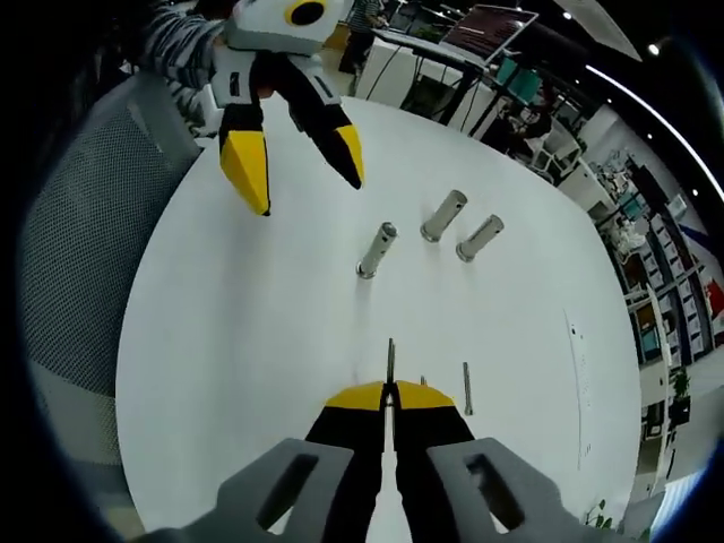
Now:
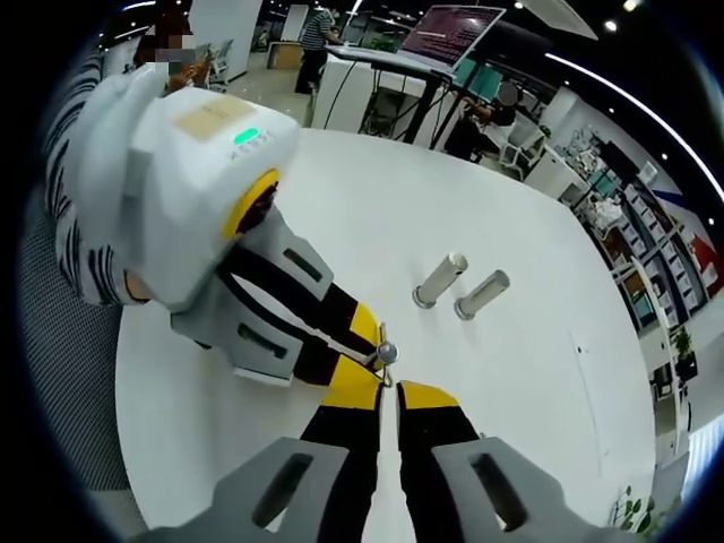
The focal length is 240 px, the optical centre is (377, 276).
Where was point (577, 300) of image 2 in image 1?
[579, 289]
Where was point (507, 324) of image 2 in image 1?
[504, 278]
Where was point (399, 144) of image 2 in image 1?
[433, 122]
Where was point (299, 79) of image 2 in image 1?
[343, 59]
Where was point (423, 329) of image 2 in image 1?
[426, 262]
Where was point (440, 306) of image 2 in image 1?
[443, 243]
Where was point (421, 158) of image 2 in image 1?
[450, 137]
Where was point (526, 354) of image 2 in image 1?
[519, 310]
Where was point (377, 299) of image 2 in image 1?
hidden
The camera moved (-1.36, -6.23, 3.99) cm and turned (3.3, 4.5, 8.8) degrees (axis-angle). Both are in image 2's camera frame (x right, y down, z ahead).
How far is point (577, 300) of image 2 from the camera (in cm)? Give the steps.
In image 1: (579, 289)
Lens distortion: too large to triangulate
Estimated depth ≈ 35.3 cm
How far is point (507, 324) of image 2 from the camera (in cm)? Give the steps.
In image 1: (504, 278)
Lens distortion: too large to triangulate
Estimated depth ≈ 25.5 cm
